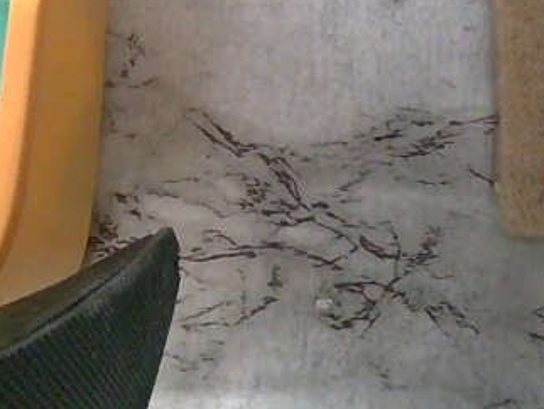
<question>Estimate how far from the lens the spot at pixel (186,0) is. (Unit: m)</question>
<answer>approx. 0.199 metres</answer>
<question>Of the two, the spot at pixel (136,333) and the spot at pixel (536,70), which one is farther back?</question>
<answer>the spot at pixel (536,70)</answer>
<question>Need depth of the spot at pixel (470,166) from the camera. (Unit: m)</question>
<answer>approx. 0.177 metres</answer>
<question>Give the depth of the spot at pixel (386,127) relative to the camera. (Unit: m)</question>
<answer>approx. 0.182 metres</answer>
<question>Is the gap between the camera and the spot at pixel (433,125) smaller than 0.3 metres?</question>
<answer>yes</answer>
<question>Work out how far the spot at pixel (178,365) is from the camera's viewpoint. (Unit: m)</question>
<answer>approx. 0.180 metres</answer>
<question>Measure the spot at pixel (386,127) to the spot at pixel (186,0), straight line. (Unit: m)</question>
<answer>approx. 0.070 metres</answer>
